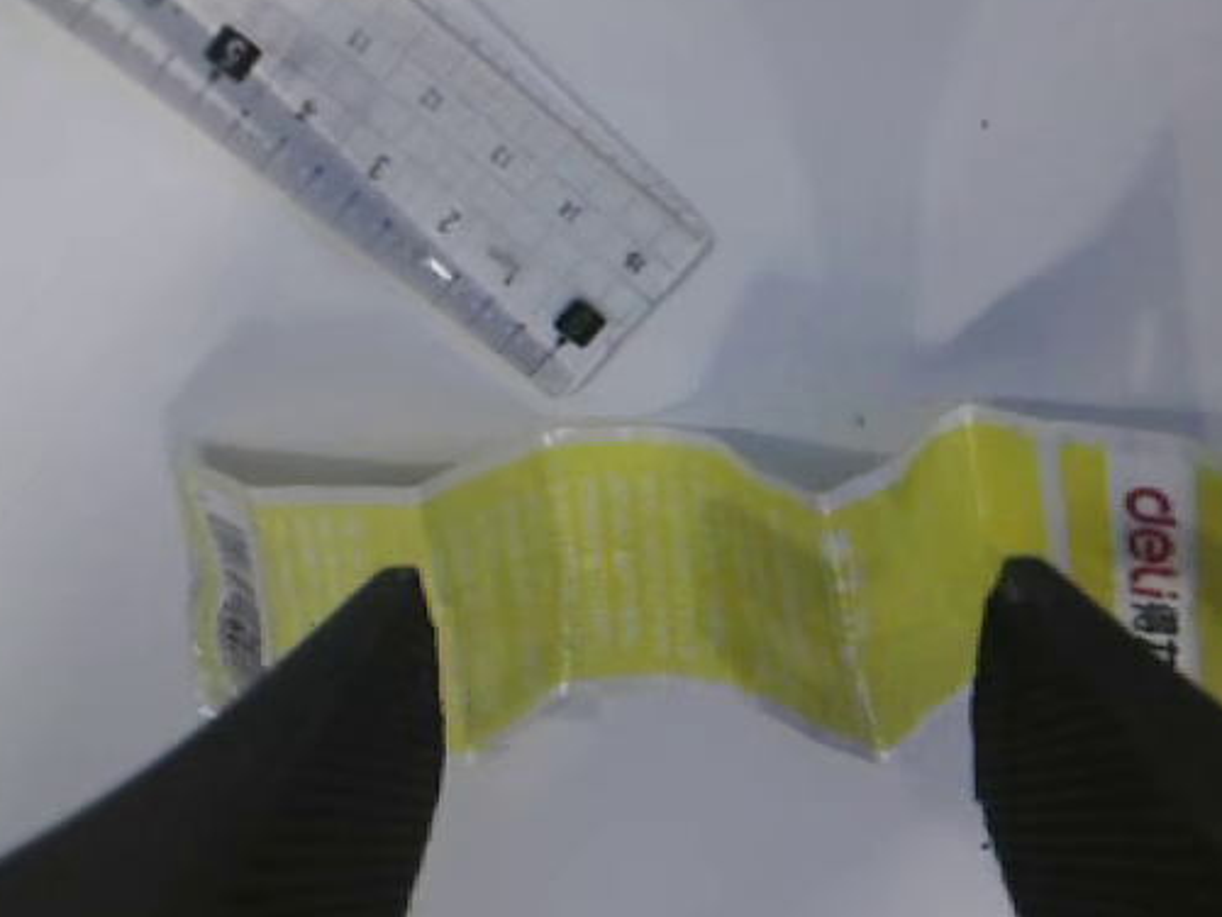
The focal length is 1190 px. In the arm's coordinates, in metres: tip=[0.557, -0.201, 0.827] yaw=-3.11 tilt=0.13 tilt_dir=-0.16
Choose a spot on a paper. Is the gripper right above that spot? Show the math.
Paper: at (659, 552)
Going straight down, the gripper lands at: (723, 470)
Offset right in the image ≈ -0.008 m
Offset up in the image ≈ -0.014 m
Image right, in the arm's axes = (cos(yaw), sin(yaw)) = (cos(-3.11), sin(-3.11)) = (-1.000, -0.032)
Image up, in the arm's axes = (-sin(yaw), cos(yaw)) = (0.032, -1.000)
Move = offset right × image right + offset up × image up = -0.008 × (-1.000, -0.032) + (-0.014) × (0.032, -1.000) = (0.008, 0.014) m
Target = tip + move = (0.557, -0.201) + (0.008, 0.014) = (0.565, -0.187) m
Length of the move = √(0.008² + 0.014²) = 0.016 m
Lined up (within 0.02 m)? 0.016 < 0.02, so yes
